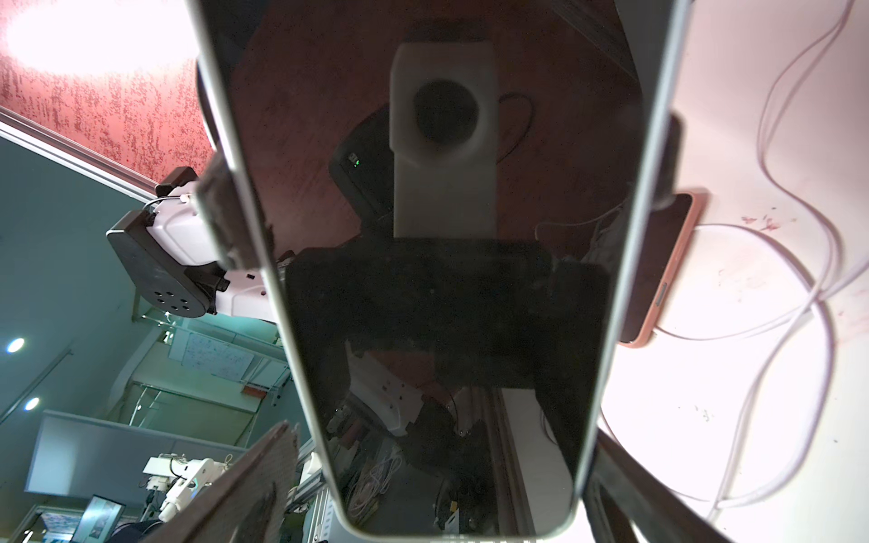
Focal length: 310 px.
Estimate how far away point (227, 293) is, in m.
0.324
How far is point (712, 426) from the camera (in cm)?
21.8
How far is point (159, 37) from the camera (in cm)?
47.0
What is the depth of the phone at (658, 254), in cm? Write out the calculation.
Physical span: about 14.8 cm
Opposite edges: (622, 345), (684, 191)
Span in pixels = sqrt((684 - 622)^2 + (345 - 191)^2) = 166 px
Depth = focal length * physical span / span in pixels = 310 * 14.8 / 166 = 27.6 cm
